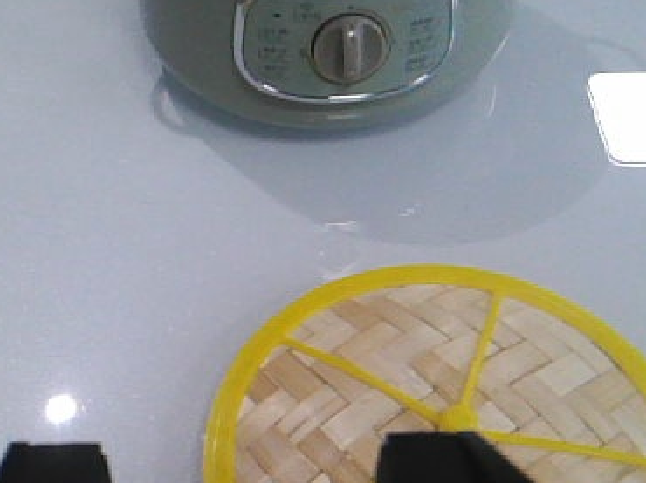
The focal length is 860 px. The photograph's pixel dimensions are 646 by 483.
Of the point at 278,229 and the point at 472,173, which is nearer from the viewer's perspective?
the point at 278,229

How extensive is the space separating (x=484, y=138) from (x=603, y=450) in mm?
230

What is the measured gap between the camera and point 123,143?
21.33 inches

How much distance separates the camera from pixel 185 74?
528mm

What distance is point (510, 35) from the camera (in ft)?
2.04

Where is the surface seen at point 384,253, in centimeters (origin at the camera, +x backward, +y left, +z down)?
(-49.3, -3.5, 0.7)

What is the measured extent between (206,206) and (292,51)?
105mm

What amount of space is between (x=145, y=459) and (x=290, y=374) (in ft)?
0.27

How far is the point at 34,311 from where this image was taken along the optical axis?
17.90 inches

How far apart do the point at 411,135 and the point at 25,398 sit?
286 millimetres

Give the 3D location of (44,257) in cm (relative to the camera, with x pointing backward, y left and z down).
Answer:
(-47.9, 15.9, 0.9)

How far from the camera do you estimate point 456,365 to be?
1.332 feet

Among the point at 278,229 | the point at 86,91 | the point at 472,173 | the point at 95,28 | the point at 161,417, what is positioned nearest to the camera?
the point at 161,417

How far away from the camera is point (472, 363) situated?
40.7 cm

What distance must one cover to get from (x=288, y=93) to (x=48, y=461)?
40.6cm

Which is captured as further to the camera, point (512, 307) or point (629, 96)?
point (629, 96)

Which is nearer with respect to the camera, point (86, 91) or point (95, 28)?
point (86, 91)

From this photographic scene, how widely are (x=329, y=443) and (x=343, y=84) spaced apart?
206mm

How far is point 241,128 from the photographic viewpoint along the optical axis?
0.56m

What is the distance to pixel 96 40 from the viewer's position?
608 millimetres

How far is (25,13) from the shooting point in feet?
2.06

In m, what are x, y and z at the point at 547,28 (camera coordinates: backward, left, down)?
(-0.629, -0.154, -0.148)

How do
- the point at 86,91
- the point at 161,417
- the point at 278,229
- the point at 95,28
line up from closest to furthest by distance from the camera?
the point at 161,417 → the point at 278,229 → the point at 86,91 → the point at 95,28
